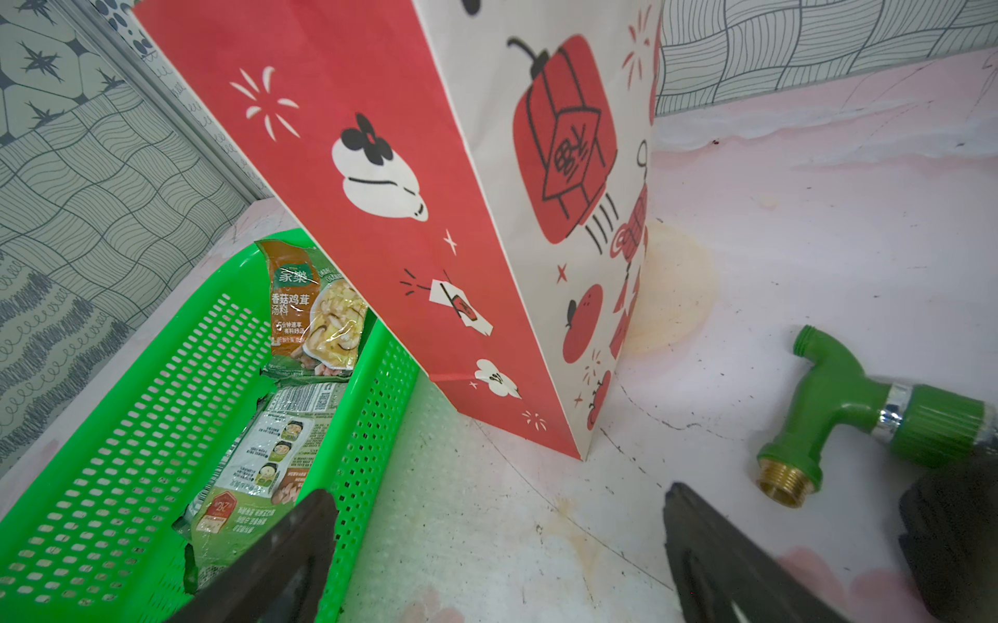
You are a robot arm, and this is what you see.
[INFO] the basket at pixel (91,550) from fingertips, gripper axes: left by 0.308 metres, down by 0.187 metres, forward by 0.094 metres
[INFO] the bag at pixel (445,131) lateral side vs the fingertips: left
[INFO] forward reach from the gripper tips to the packet at pixel (317,308): 0.273 metres
[INFO] gripper advance needed to reach the bag at pixel (445,131): 0.038 metres
[INFO] the green tap fitting forward offset from the gripper tips along the tool axis: 0.076 metres
